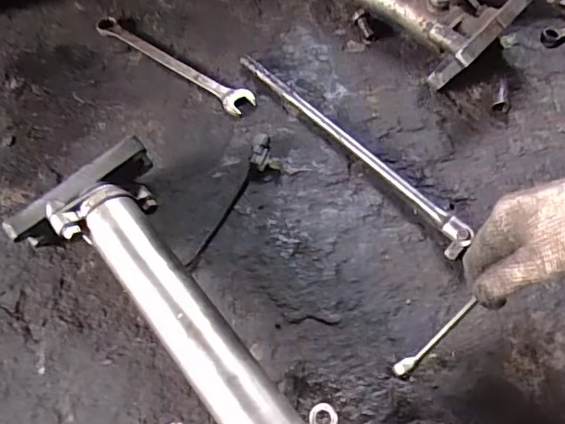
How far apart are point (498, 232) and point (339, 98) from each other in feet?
0.941

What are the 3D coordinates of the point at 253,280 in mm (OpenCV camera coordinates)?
(-29, 69, 525)

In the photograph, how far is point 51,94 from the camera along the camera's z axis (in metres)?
0.643

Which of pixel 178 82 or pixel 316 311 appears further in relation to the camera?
pixel 178 82

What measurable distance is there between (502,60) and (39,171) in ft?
1.904

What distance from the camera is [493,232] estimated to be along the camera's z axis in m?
0.422

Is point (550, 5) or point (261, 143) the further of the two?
point (550, 5)

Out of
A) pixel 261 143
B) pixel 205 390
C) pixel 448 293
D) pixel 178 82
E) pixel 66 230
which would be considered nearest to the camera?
pixel 205 390

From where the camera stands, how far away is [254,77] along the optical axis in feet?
2.119

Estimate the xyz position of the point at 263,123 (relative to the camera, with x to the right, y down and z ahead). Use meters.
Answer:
(-0.023, -0.105, 0.621)

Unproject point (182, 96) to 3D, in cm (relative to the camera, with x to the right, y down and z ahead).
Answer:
(-12.3, -14.1, 64.5)

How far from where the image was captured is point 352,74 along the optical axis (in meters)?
0.652

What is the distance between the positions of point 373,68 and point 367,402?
39.5 centimetres

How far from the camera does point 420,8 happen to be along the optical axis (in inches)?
24.79

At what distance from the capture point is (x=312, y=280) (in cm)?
52.5

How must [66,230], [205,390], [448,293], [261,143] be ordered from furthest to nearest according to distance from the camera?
1. [261,143]
2. [448,293]
3. [66,230]
4. [205,390]

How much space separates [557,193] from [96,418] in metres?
0.425

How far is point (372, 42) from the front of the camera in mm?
679

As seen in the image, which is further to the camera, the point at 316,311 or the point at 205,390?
the point at 316,311

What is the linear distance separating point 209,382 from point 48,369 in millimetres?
173

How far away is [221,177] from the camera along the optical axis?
58.8 centimetres

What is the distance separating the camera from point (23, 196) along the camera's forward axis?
1.876ft

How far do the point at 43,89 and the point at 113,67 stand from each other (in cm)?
8.9
